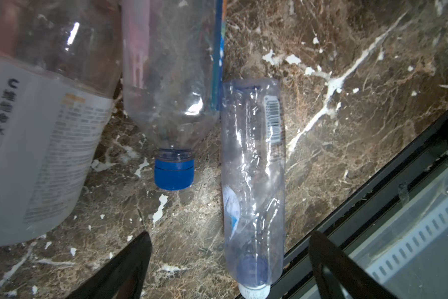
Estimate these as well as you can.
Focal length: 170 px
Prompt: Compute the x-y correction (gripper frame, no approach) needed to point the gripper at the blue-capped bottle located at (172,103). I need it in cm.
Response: The gripper should go 3.2 cm left and 6.3 cm up.

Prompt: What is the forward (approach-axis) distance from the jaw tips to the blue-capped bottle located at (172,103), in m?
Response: Roughly 0.039 m ahead of the tips.

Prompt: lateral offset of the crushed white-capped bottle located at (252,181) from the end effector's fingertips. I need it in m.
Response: Just about 0.019 m right.

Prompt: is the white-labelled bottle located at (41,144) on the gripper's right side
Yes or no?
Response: no

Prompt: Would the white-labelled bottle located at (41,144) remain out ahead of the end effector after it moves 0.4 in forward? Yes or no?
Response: yes

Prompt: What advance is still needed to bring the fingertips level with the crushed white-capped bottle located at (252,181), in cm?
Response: That'd be 3.9 cm.

